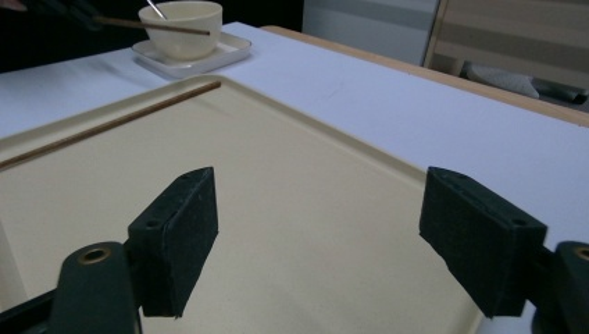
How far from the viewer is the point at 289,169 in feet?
0.875

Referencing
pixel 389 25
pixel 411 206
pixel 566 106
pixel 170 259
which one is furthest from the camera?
pixel 566 106

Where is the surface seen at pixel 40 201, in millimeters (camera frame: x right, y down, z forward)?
(-197, 27, 233)

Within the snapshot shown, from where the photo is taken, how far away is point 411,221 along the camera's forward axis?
22.0 centimetres

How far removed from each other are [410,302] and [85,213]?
23.4cm

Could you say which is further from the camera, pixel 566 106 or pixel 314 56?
pixel 566 106

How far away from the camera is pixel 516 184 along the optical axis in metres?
0.255

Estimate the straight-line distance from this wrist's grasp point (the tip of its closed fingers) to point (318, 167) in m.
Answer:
0.156

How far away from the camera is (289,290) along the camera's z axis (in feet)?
0.589

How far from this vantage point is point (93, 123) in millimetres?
323

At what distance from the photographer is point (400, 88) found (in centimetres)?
39.9

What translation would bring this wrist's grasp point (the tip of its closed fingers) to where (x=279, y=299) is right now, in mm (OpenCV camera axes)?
(-17, 71, 62)

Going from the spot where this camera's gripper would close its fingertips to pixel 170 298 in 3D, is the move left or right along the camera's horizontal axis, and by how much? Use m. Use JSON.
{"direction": "left", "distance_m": 0.037}

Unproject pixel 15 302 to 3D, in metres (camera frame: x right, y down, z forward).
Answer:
(-0.156, 0.076, 0.168)

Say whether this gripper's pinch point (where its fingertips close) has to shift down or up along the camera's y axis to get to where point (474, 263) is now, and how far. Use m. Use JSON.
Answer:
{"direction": "down", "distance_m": 0.019}

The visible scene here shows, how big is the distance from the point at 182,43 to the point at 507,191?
1.407 feet

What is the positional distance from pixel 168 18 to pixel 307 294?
1.604 ft

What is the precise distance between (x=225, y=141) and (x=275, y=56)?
0.827 ft

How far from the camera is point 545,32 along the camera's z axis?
42.81 inches

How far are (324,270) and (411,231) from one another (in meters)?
0.071

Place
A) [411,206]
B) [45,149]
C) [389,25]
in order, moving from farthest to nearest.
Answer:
1. [389,25]
2. [45,149]
3. [411,206]

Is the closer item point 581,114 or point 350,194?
point 350,194

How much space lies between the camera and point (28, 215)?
0.729 ft

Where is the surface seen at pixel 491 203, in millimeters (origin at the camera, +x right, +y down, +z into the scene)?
(50, 9, 76)

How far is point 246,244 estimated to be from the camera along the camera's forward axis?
0.205m

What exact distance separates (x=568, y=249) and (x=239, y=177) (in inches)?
8.70

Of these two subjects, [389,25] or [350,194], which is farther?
[389,25]
